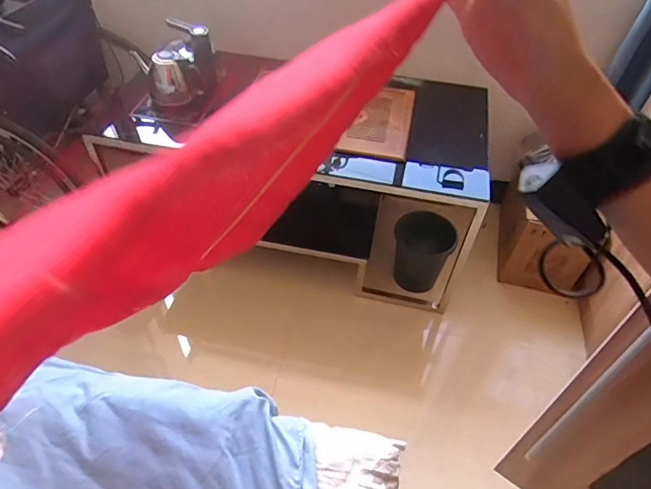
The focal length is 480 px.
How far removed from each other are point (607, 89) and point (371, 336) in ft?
5.24

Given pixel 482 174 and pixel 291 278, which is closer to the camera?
pixel 291 278

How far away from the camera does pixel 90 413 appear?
87.1cm

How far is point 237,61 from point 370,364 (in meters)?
1.25

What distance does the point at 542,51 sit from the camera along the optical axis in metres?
0.30

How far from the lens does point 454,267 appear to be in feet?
5.66

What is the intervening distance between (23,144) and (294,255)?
907 millimetres

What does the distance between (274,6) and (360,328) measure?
1209mm

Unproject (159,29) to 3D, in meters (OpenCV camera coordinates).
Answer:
(-0.627, -0.813, 1.834)

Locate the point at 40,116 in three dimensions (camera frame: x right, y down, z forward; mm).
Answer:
(-897, -404, 1527)

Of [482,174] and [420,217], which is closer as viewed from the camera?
[420,217]

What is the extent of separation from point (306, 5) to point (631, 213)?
1565 mm

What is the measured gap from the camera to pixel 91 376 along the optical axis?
3.136 ft

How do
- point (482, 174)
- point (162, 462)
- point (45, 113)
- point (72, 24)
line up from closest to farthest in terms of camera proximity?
point (162, 462), point (45, 113), point (72, 24), point (482, 174)

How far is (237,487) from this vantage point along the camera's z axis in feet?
2.68

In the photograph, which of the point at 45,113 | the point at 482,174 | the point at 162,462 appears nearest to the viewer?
the point at 162,462

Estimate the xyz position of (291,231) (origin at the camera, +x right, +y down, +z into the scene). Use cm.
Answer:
(-12.1, -4.5, 172.2)

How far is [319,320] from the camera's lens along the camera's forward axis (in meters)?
1.87

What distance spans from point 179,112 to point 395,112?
702mm

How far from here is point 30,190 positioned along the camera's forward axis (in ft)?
5.45

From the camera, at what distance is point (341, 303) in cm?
181.5

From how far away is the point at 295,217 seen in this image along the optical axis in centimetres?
172.0

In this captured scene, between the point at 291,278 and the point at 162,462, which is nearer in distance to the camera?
the point at 162,462
